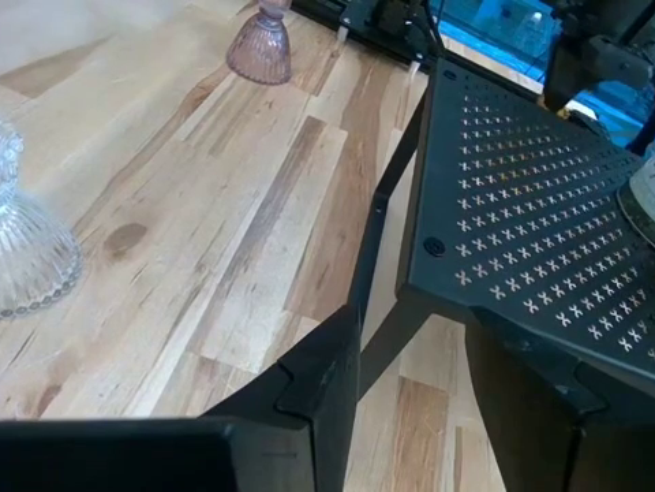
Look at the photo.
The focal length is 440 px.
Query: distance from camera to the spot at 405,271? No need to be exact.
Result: approx. 0.17 meters
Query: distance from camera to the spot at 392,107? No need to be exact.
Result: approx. 0.52 meters
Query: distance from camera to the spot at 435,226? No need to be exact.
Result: approx. 0.19 meters
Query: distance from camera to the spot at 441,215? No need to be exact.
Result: approx. 0.19 meters
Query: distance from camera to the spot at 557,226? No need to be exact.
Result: approx. 0.22 meters
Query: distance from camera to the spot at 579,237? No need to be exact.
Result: approx. 0.22 meters
